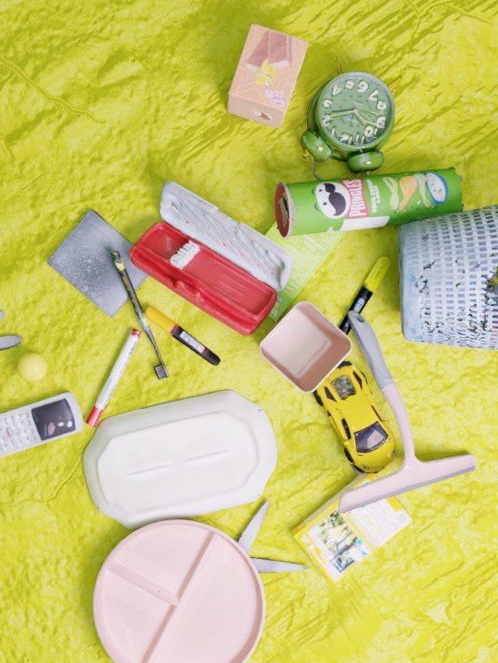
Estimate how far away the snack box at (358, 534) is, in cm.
113.9
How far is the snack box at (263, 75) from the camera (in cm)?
109.8
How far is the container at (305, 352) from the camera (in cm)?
109.6
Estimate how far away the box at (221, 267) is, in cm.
108.2
